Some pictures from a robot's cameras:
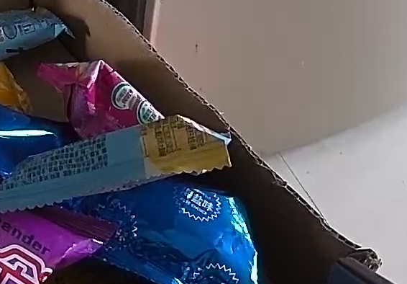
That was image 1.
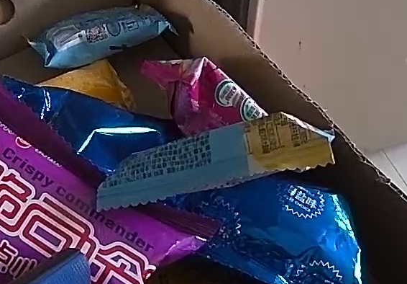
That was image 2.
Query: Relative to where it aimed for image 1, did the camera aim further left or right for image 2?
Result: Left.
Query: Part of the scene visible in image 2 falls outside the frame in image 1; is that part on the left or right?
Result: Left.
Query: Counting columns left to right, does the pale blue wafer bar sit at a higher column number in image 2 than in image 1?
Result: Yes.
